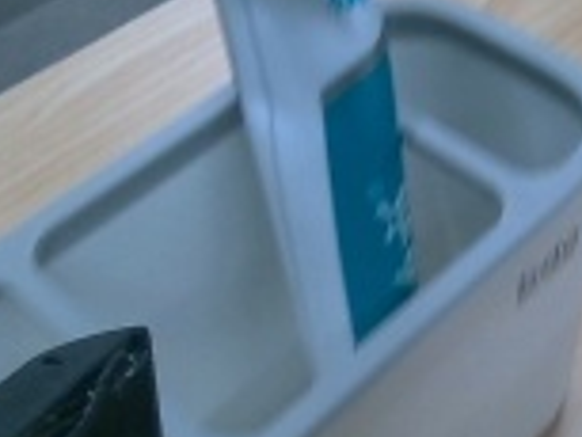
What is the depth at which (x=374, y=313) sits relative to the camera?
18.1cm

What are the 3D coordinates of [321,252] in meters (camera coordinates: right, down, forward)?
(0.007, 0.007, 0.176)

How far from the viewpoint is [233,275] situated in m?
0.205

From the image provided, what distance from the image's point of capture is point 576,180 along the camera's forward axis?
0.155 metres

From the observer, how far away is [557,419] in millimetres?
239

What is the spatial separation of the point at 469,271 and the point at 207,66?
265 millimetres

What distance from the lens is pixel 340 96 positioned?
0.536 feet

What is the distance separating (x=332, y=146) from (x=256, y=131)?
0.017m

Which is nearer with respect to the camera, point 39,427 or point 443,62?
point 39,427

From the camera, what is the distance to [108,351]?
0.278 feet

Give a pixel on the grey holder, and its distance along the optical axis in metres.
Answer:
[405, 408], 0.153 metres

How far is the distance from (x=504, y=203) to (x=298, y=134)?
1.70 inches

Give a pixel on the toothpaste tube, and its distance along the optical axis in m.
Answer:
[317, 100], 0.165 m

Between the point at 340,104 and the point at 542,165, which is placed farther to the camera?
the point at 542,165

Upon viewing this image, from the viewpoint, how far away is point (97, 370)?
0.268 ft

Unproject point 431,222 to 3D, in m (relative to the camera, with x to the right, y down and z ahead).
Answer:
(0.032, 0.001, 0.183)

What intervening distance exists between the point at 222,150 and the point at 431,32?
5.9cm

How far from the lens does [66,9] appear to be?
1.535 metres
